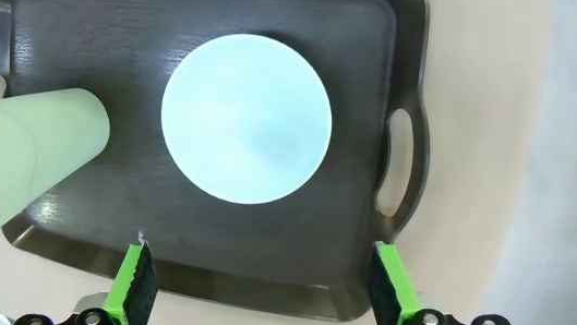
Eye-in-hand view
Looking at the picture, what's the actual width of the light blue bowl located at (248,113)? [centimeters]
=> 11.3 centimetres or so.
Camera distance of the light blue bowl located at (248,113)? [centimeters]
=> That's 26.3 centimetres.
